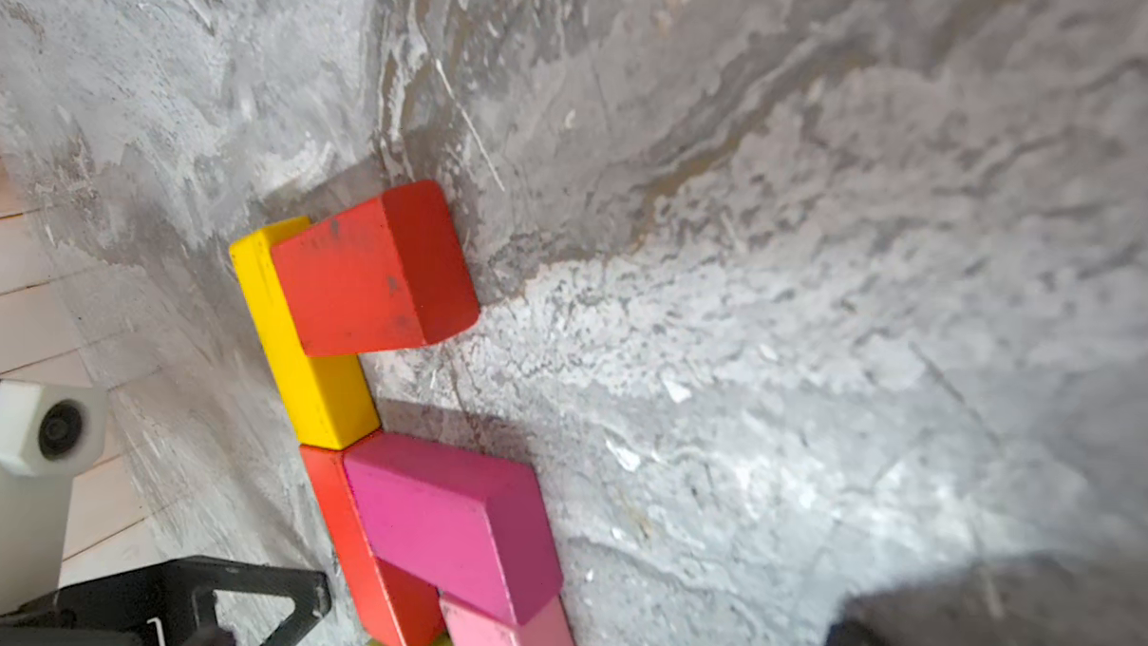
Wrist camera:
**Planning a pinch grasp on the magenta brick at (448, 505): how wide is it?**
0.033 metres

